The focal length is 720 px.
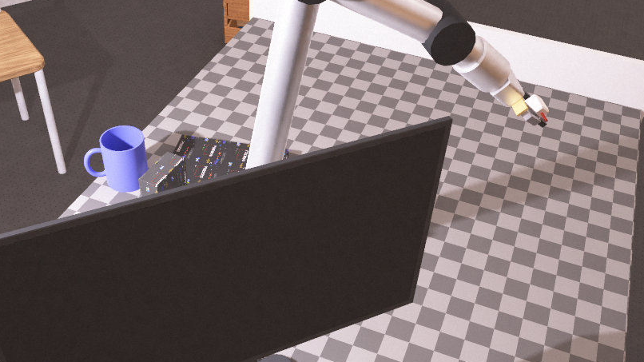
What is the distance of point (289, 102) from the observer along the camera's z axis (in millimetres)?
1061

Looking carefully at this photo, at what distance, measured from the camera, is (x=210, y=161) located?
58.88 inches

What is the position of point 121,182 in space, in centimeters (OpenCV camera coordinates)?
(-39.9, 0.3, 142.6)

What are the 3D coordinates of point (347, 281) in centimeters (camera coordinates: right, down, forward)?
(3.5, 13.6, 96.8)

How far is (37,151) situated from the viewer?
2645mm

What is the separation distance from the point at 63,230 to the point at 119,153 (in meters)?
0.703

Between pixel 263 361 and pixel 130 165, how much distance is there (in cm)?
49.7

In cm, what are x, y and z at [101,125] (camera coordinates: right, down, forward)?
(-85.7, -21.5, 278.3)

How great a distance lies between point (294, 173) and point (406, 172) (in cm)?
16.0

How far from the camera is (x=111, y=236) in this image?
2.388 feet

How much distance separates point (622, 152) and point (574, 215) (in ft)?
0.909

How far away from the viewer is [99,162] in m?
2.617

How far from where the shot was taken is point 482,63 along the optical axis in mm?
1101

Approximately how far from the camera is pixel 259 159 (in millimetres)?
1123

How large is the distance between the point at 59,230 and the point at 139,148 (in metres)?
0.720

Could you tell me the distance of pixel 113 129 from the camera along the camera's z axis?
56.29 inches

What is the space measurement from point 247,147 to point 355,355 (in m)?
0.553

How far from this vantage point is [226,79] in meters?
1.772
